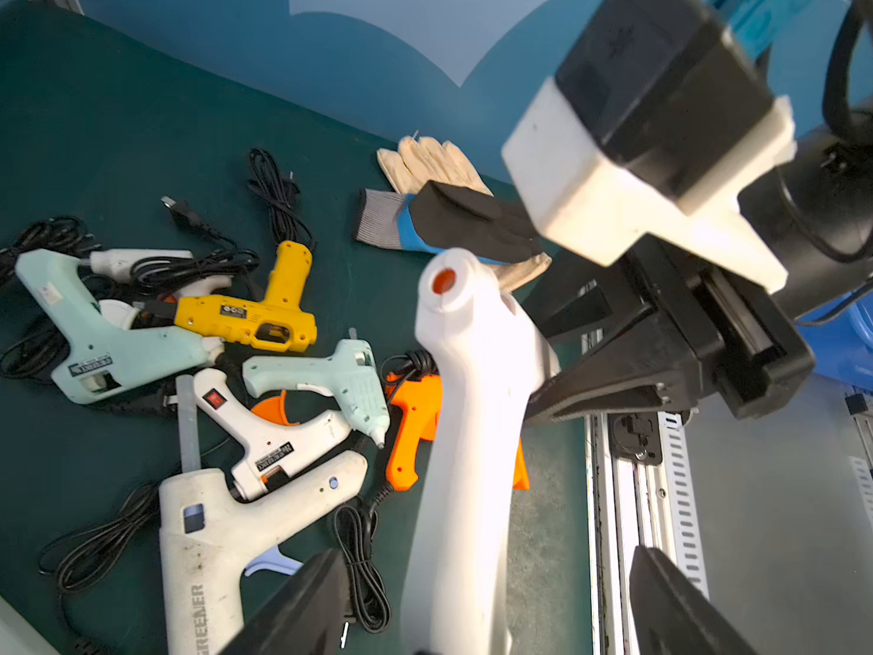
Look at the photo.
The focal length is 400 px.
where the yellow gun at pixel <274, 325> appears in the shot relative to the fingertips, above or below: above
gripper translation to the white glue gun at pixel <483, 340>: 0.003 m to the left, 0.030 m up, 0.044 m forward
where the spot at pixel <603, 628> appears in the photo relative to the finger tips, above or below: below
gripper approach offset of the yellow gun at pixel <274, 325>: 0.268 m
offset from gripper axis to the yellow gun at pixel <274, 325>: 0.204 m to the left, 0.078 m down
